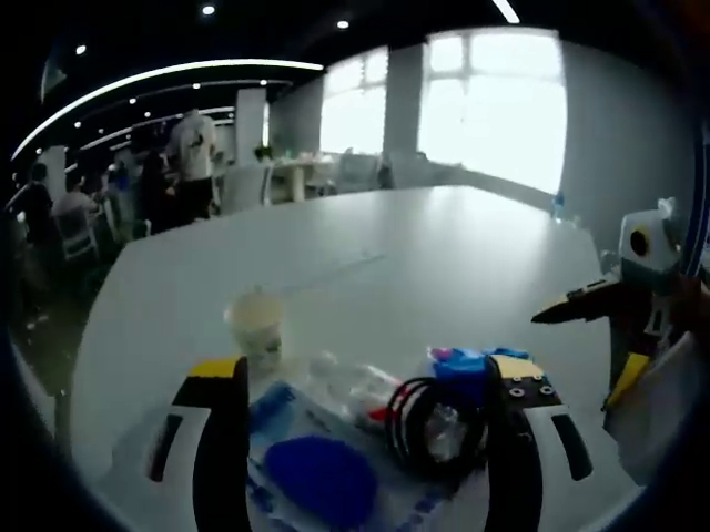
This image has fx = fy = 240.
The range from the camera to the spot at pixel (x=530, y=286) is 45 cm.
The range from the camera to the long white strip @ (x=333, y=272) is 48 cm.
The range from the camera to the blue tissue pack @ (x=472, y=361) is 24 cm.
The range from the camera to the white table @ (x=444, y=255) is 58 cm.
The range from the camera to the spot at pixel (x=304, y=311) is 36 cm.
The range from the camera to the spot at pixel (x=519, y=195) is 185 cm.
